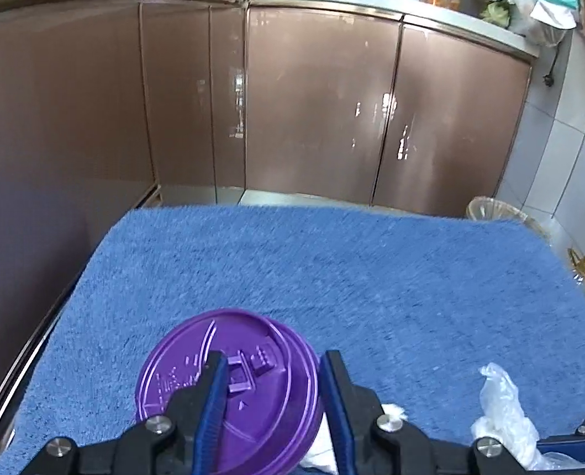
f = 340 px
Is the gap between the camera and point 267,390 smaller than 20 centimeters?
yes

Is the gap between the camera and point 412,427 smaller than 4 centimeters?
no

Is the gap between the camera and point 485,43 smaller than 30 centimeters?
no

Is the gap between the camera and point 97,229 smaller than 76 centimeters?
yes

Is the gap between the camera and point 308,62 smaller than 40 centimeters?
no

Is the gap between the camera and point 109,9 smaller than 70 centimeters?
yes

